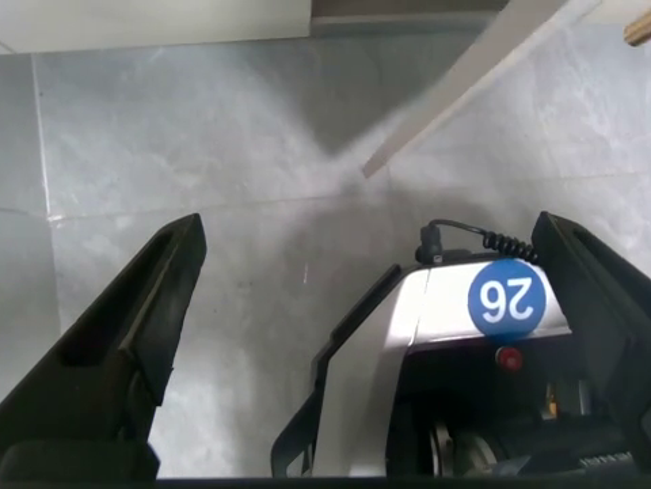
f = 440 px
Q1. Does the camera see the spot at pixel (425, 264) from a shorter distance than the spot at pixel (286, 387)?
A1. yep

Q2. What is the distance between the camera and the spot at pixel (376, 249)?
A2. approx. 763mm

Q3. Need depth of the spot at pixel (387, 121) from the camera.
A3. approx. 773mm

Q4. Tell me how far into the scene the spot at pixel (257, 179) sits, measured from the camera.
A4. approx. 758mm

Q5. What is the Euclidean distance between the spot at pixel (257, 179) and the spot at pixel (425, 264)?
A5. approx. 350mm

